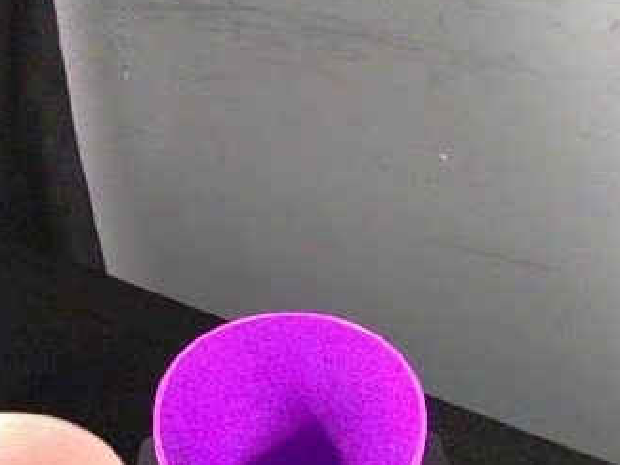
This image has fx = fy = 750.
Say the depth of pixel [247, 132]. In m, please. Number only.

0.835

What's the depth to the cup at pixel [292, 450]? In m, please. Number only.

0.172

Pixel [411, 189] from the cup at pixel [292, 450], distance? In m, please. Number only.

0.604

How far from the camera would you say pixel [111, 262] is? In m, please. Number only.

1.051

